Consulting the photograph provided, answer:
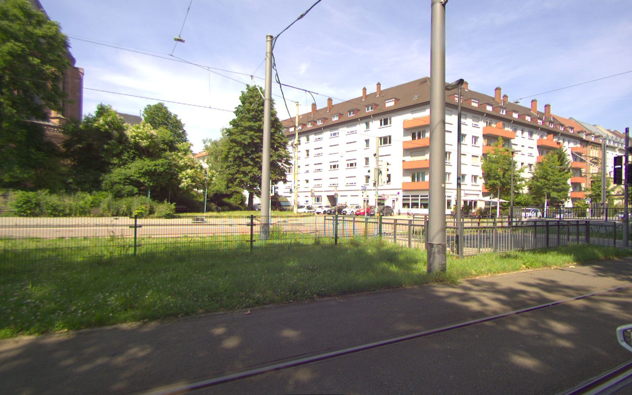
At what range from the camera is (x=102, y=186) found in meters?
28.9

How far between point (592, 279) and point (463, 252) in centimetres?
253

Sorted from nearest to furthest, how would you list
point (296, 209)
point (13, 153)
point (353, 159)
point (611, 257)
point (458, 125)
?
point (458, 125) → point (611, 257) → point (13, 153) → point (296, 209) → point (353, 159)

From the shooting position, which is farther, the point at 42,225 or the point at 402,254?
the point at 42,225

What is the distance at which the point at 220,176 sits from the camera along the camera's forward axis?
43.4m

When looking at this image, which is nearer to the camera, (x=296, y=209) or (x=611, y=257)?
(x=611, y=257)

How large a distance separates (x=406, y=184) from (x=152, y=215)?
33183 mm

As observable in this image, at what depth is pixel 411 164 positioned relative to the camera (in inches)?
1813

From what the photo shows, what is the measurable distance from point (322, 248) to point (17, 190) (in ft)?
92.7

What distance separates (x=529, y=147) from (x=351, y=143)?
32.1 meters

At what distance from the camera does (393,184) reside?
49.1 meters

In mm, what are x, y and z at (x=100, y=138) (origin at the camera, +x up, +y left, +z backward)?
(5513, 20422, -30413)

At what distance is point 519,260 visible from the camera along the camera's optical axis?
7824 millimetres

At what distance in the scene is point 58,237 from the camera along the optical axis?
39.4 ft

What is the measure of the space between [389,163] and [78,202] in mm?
38747

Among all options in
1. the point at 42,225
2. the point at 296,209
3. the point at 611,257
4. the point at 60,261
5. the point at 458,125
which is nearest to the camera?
the point at 60,261

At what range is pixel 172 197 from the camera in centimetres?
3325

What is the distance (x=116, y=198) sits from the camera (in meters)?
28.8

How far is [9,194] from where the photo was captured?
81.1ft

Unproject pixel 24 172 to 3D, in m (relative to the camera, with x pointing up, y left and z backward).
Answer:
(2.05, 23.22, -25.64)

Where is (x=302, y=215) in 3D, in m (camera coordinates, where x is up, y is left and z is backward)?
(-1.55, 1.59, -33.19)

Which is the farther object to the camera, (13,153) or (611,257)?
(13,153)

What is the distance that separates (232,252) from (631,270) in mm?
9456
